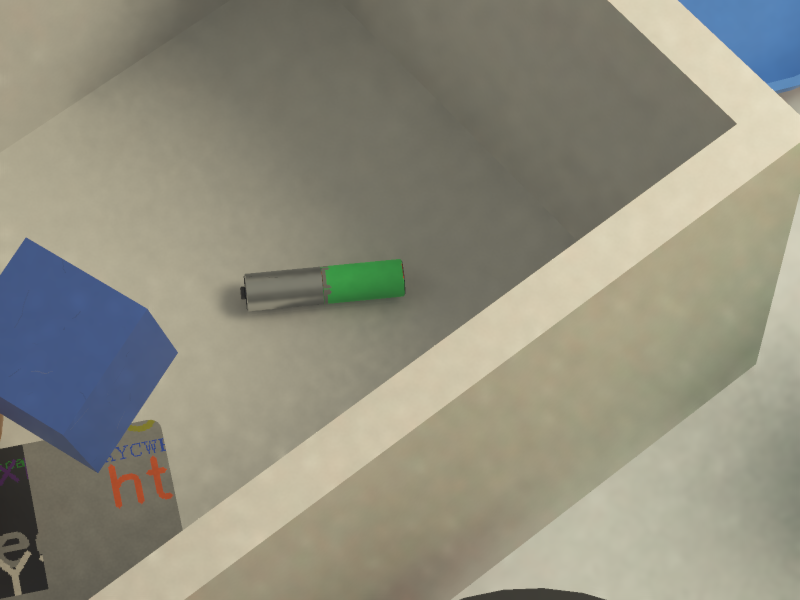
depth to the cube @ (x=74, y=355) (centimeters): 69
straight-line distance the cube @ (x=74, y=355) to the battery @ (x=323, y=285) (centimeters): 12
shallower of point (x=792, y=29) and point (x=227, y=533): point (x=227, y=533)
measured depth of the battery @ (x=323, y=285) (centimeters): 79
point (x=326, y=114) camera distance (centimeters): 83
